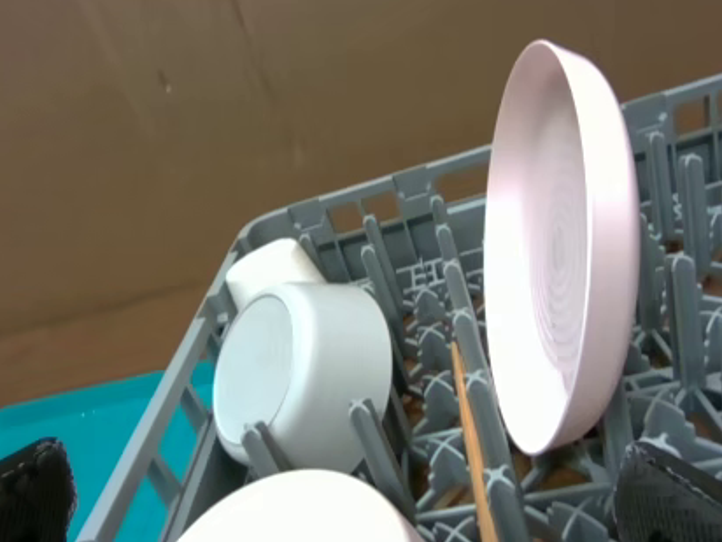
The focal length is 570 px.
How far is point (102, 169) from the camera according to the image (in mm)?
638

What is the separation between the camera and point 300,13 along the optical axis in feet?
1.772

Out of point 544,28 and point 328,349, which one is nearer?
point 328,349

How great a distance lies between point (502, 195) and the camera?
348 mm

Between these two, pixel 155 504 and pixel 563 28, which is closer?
pixel 155 504

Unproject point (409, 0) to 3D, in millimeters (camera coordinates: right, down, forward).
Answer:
(45, -252, 527)

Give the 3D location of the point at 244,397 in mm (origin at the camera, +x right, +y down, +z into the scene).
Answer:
(-62, 67, 300)

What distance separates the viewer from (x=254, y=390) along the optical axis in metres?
0.294

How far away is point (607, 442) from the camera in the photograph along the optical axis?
0.269 metres

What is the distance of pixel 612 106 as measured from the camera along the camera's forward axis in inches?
8.13

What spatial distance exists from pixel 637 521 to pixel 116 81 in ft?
2.061

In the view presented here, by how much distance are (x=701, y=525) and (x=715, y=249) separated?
0.382 m

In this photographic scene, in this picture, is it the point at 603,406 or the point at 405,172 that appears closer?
the point at 603,406

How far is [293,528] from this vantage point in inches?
7.88

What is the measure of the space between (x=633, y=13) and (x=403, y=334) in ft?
1.184

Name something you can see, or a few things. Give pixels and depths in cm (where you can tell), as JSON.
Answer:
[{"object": "bowl", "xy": [304, 362], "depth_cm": 27.7}, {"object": "plate", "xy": [566, 248], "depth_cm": 28.9}, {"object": "chopstick", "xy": [474, 460]}]

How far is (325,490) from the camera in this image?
21.1 cm

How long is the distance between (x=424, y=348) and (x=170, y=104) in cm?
38.9
